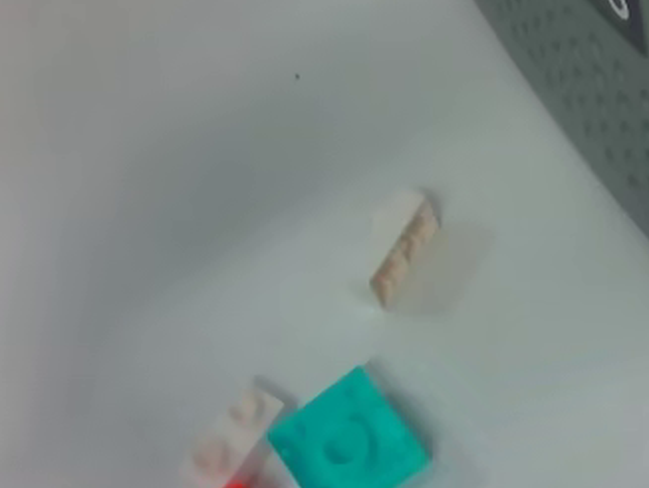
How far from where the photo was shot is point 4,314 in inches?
15.15

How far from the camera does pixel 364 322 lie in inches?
13.35

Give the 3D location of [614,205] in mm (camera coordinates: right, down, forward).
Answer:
(80, -11, 331)

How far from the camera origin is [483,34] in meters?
0.38

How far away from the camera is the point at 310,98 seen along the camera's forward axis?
15.38 inches

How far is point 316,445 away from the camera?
0.31 meters

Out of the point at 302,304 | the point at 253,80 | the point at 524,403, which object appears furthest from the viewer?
the point at 253,80

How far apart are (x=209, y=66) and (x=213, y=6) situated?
0.03 meters

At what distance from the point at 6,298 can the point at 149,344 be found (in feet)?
0.19

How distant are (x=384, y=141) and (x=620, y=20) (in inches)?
5.39

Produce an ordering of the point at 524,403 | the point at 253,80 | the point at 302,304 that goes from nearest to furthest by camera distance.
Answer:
the point at 524,403
the point at 302,304
the point at 253,80

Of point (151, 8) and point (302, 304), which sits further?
point (151, 8)

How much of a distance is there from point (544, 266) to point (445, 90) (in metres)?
0.07

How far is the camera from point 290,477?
12.60 inches

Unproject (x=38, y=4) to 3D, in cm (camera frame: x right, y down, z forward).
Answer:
(-10.5, -8.8, 45.8)

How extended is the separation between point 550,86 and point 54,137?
181 mm

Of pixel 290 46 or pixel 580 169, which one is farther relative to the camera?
pixel 290 46

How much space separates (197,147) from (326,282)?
7.4cm

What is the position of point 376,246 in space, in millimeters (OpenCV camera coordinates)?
(14, 1, 334)

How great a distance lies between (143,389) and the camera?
1.155ft

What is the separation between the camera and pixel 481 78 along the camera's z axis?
1.218 feet

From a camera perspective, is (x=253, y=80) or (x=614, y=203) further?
(x=253, y=80)

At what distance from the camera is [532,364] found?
315 millimetres
